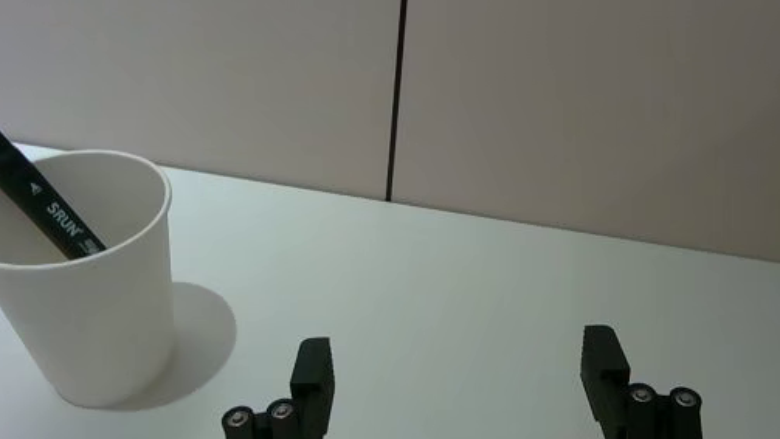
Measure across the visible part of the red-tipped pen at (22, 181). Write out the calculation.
Physical size ≈ 1.7 cm
Edge pixels: (8, 196), (36, 169)
Size in the image = √((36 - 8)² + (196 - 169)²) = 39 px
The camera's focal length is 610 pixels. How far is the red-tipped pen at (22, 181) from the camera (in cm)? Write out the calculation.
Distance = focal length · physical size / size in the image = 610 · 1.7 / 39 = 26.6 cm
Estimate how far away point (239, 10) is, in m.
0.41
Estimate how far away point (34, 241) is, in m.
0.31
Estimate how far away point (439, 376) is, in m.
0.36
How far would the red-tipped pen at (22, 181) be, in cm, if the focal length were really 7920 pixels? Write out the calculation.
Distance = focal length · physical size / size in the image = 7920 · 1.7 / 39 = 345.2 cm
